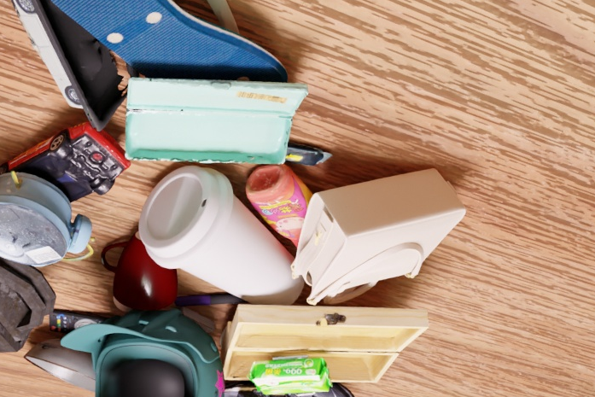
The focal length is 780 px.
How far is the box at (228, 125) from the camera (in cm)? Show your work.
Opposite edges: (125, 119), (291, 124)
Physical size ≈ 18.1 cm
Size in pixels = √((291 − 125)² + (124 − 119)²) = 166 px
Distance from the camera = focal length × physical size / size in pixels = 780 × 18.1 / 166 = 85.0 cm
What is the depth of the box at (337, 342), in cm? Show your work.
Opposite edges: (225, 327), (424, 331)
Physical size ≈ 28.1 cm
Size in pixels = √((424 − 225)² + (331 − 327)²) = 199 px
Distance from the camera = focal length × physical size / size in pixels = 780 × 28.1 / 199 = 110.1 cm
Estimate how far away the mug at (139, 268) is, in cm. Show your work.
Opposite edges: (109, 269), (176, 270)
Physical size ≈ 8.9 cm
Size in pixels = √((176 − 109)² + (270 − 269)²) = 67 px
Distance from the camera = focal length × physical size / size in pixels = 780 × 8.9 / 67 = 103.6 cm
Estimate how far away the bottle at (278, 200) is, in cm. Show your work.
Opposite edges: (249, 174), (300, 232)
Physical size ≈ 9.7 cm
Size in pixels = √((300 − 249)² + (232 − 174)²) = 77 px
Distance from the camera = focal length × physical size / size in pixels = 780 × 9.7 / 77 = 98.3 cm
